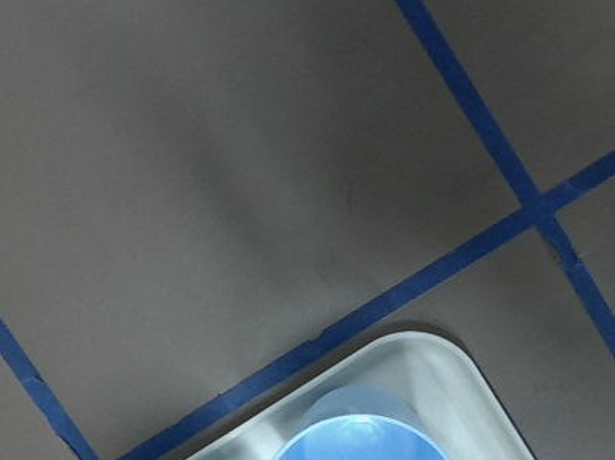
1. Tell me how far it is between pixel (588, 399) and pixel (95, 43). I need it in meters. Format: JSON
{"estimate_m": 0.278}
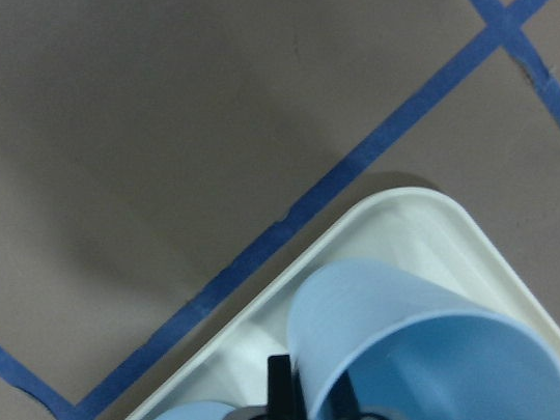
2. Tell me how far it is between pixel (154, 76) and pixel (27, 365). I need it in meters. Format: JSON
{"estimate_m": 0.127}
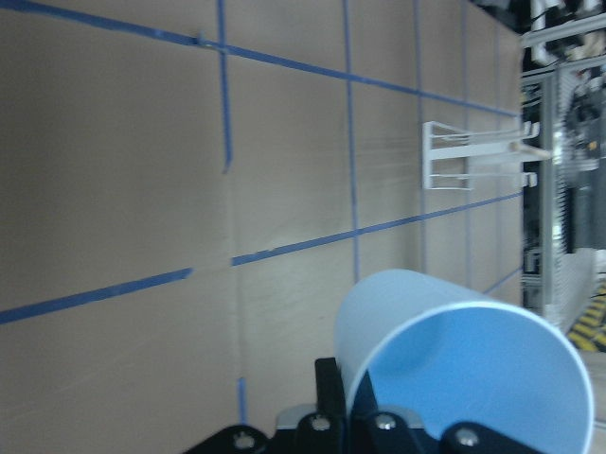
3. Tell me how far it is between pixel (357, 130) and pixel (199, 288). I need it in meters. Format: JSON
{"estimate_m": 0.368}
